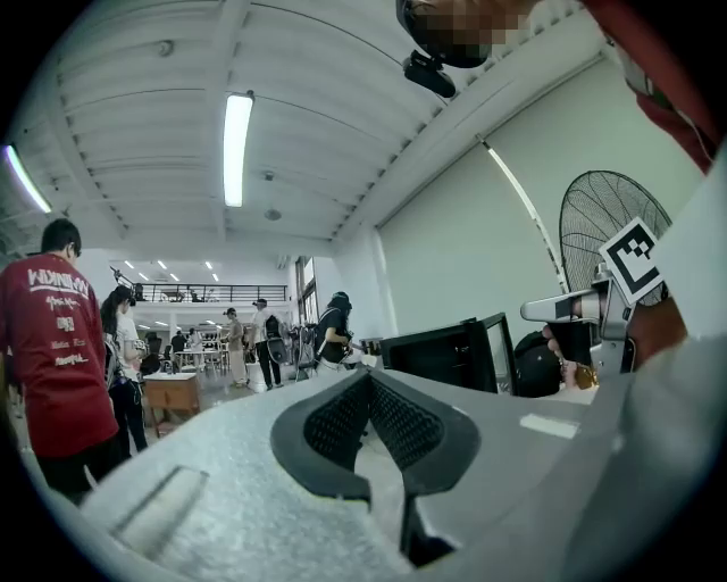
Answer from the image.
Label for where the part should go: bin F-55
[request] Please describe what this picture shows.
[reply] A fisheye view from a gripper with dark jaws shows a large, bright indoor hall where several people stand around, with tables in the background and a black-and-white square marker on the right.
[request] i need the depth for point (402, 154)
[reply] Around 168cm.
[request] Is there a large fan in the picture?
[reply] Yes, on the right.
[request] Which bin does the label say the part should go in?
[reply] Bin F-55
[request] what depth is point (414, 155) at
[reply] Around 156cm.
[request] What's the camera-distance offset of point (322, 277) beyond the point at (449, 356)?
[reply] Around 329cm.
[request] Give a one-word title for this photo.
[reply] Workshop
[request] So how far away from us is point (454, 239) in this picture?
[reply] Around 156cm.
